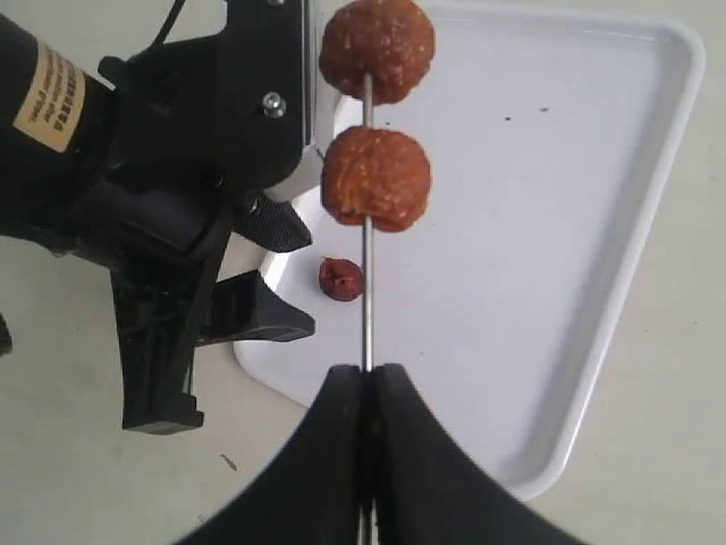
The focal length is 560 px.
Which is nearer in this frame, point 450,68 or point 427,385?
point 427,385

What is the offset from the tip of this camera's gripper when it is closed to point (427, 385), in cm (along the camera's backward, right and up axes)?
(-16.8, 3.2, -3.6)

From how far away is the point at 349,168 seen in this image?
0.361ft

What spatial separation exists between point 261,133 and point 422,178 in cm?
6.1

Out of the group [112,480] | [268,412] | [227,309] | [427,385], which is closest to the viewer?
[227,309]

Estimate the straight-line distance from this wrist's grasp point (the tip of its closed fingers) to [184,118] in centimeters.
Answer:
10.2

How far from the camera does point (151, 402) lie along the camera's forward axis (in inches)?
7.24

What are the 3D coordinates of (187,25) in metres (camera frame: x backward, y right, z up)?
(-0.464, -0.143, 0.185)

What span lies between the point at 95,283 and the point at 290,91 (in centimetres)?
31.2

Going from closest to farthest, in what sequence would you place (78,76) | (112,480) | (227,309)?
(78,76) < (227,309) < (112,480)

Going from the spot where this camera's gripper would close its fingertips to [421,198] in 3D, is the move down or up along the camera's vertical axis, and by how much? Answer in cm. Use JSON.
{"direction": "up", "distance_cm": 4.4}

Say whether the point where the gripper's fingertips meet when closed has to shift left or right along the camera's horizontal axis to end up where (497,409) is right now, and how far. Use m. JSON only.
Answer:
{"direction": "right", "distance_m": 0.064}

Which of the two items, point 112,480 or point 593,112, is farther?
point 112,480

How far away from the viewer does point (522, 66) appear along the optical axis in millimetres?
329

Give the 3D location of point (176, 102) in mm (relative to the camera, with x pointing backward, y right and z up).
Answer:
(-170, -56, 45)

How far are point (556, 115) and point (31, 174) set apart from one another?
25.7 centimetres

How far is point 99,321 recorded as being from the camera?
392 mm

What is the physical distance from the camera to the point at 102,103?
0.17 meters

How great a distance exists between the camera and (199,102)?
0.17 metres

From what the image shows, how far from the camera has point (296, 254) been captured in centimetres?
34.4

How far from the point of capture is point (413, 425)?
0.295 feet

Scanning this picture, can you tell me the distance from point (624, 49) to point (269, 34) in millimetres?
232

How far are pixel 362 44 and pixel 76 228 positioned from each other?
0.367 ft

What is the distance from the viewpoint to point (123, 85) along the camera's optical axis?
0.17 m

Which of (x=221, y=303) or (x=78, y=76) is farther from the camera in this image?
(x=221, y=303)

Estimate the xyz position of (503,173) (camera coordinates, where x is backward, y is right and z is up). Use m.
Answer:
(-0.311, 0.079, 0.043)

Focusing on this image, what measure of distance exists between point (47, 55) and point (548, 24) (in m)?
0.27
